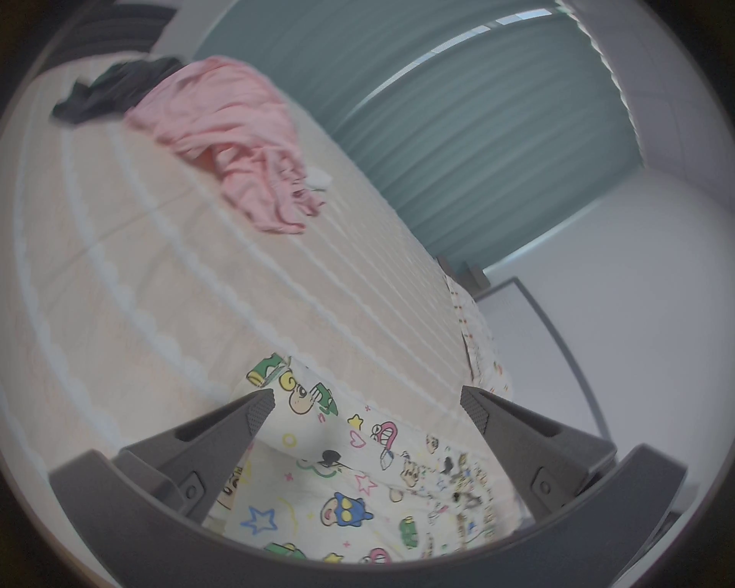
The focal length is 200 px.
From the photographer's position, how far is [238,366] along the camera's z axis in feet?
0.502

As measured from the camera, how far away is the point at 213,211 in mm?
200

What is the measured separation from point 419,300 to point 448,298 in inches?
17.27

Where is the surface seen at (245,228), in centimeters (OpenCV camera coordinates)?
(-16.0, -8.7, 23.2)

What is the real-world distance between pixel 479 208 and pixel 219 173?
5.317ft

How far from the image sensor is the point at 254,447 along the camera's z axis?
119 millimetres

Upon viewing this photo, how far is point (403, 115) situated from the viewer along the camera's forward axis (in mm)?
1013

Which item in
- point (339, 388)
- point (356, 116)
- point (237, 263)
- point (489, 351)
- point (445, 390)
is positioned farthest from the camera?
point (356, 116)

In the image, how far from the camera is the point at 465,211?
1.363 metres

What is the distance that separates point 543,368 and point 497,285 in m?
0.782

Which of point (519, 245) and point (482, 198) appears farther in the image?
point (519, 245)

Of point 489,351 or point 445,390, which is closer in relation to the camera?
point 445,390

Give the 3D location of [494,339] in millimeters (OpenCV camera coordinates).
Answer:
(808, 286, 1096)

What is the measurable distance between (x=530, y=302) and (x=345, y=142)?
164.8 centimetres

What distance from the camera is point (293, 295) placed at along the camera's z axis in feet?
0.804

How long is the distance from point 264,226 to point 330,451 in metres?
0.279

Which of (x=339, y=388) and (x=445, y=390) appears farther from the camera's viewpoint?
(x=445, y=390)

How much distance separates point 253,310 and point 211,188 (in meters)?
0.188

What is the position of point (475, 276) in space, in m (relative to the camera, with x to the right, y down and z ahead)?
(0.925, -0.152, 1.542)

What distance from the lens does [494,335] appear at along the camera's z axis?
1.121 m

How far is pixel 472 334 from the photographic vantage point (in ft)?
2.682

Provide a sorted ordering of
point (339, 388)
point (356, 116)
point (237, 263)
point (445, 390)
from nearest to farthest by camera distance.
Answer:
1. point (237, 263)
2. point (339, 388)
3. point (445, 390)
4. point (356, 116)

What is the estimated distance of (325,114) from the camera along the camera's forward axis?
104.0 cm
